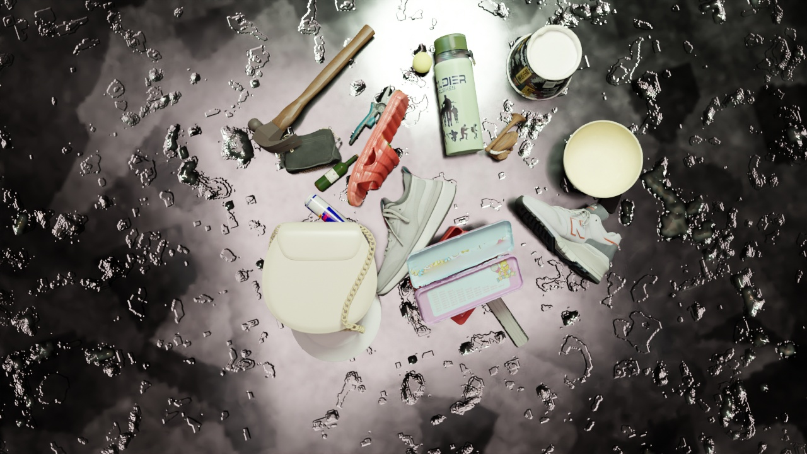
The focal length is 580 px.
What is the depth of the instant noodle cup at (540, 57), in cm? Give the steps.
Edge pixels: (507, 60), (581, 60)
Physical size across the view ≈ 14.4 cm
Size in pixels = 581 - 507 = 74 px
Depth = focal length * physical size / size in pixels = 580 * 14.4 / 74 = 112.9 cm
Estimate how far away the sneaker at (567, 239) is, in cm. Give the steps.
Edge pixels: (517, 198), (608, 270)
Physical size across the view ≈ 23.1 cm
Size in pixels = sqrt((608 - 517)^2 + (270 - 198)^2) = 116 px
Depth = focal length * physical size / size in pixels = 580 * 23.1 / 116 = 115.5 cm
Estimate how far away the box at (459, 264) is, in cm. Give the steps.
Edge pixels: (411, 285), (513, 248)
Physical size across the view ≈ 20.1 cm
Size in pixels = sqrt((513 - 411)^2 + (285 - 248)^2) = 109 px
Depth = focal length * physical size / size in pixels = 580 * 20.1 / 109 = 107.0 cm
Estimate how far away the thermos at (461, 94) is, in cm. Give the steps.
Edge pixels: (450, 34), (463, 154)
Physical size across the view ≈ 23.8 cm
Size in pixels = sqrt((463 - 450)^2 + (154 - 34)^2) = 121 px
Depth = focal length * physical size / size in pixels = 580 * 23.8 / 121 = 114.1 cm
